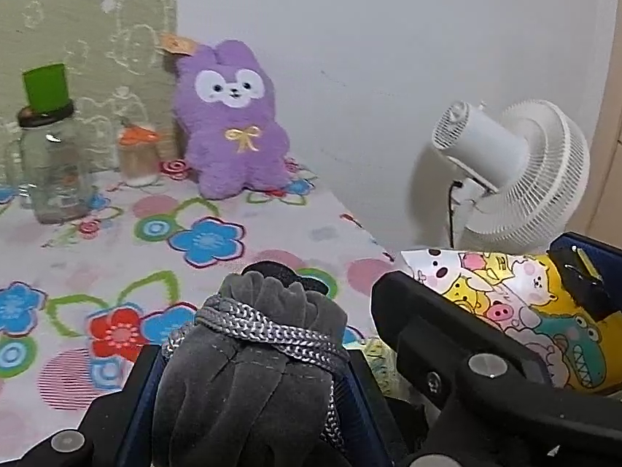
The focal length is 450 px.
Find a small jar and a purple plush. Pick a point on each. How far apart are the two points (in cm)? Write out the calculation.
Small jar: pixel (135, 141), depth ≈ 53.9 cm
Purple plush: pixel (225, 98), depth ≈ 54.4 cm
Gap across the image ≈ 12.4 cm
Depth gap = 54.4 - 53.9 = 0.5 cm
Distance = sqrt(gap across the image^2 + depth gap^2) = sqrt(12.4^2 + 0.5^2) = 12.4 cm
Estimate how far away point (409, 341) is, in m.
0.087
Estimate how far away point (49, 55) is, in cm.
53.4
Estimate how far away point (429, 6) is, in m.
0.656
